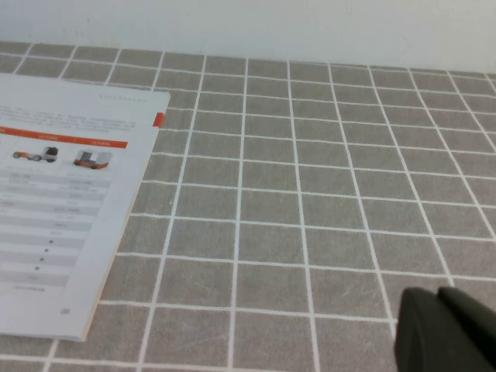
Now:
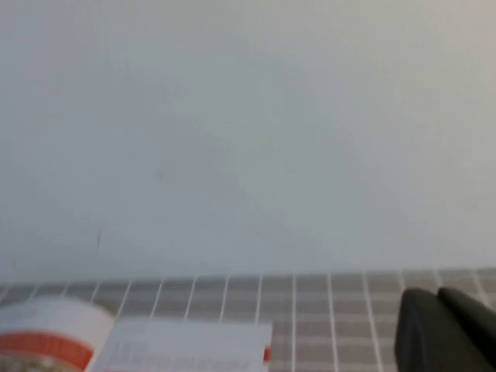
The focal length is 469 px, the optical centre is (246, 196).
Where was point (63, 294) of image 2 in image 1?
out of view
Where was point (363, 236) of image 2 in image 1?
[296, 2]
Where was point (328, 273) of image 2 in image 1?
[246, 58]
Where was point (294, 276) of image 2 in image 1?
[206, 56]
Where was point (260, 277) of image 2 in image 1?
[162, 52]
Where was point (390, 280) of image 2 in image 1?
[319, 70]
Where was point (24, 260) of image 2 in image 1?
out of view
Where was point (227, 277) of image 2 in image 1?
[120, 48]
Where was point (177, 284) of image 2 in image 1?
[54, 49]
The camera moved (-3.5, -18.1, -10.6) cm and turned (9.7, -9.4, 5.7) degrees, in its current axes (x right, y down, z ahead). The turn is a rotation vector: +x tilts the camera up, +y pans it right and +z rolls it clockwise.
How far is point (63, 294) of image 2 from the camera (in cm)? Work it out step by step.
In image 1: out of view, so can't triangulate
Depth by eye ≈ 68.9 cm
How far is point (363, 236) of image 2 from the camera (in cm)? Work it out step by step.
In image 1: (296, 2)
Lens distortion: small
Corrected for the turn = (296, 2) rotated by (-9.7, 9.4, -5.7) degrees = (356, 78)
Shift in y = 78 − 236 = -158 px
Pixels from centre = 78 − 196 = -118 px
Depth = (focal length × move down − pixels from centre × move ahead) ÷ shift = (469 × (-18.1) − (-118) × (-10.6)) ÷ (-158) = (-8488.9 − 1250.8) ÷ (-158) = -9739.7 ÷ (-158) = 61.6 cm
